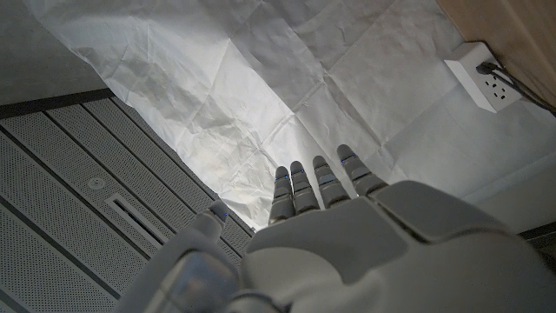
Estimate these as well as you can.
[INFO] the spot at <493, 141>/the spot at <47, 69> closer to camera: the spot at <493, 141>
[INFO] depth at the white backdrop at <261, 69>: 511 millimetres
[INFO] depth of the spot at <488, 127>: 462 millimetres
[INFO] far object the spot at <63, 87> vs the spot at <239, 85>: the spot at <63, 87>
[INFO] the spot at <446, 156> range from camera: 504 millimetres
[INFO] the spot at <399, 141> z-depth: 516 millimetres
